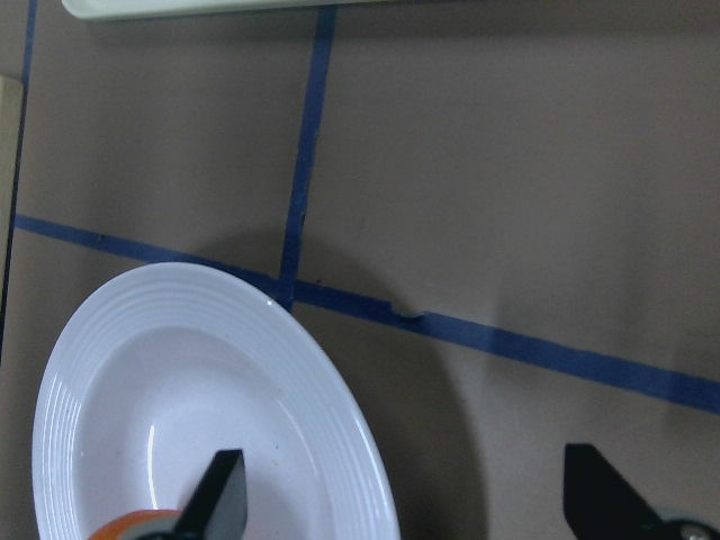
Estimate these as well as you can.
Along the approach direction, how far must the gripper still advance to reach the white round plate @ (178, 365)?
3.7 inches.
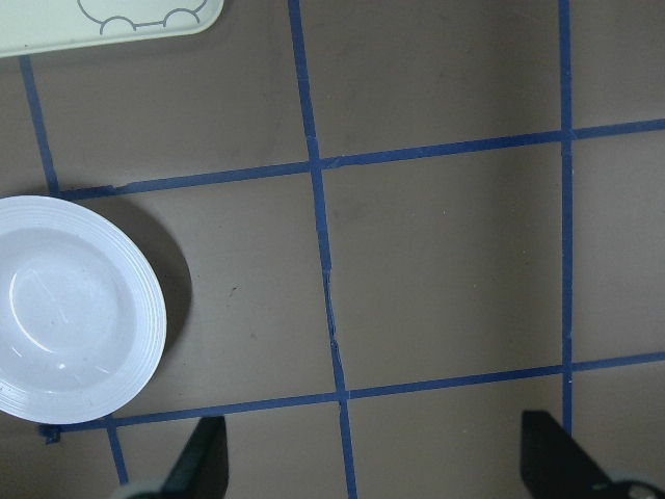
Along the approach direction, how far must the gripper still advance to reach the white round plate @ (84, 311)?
12.2 inches.
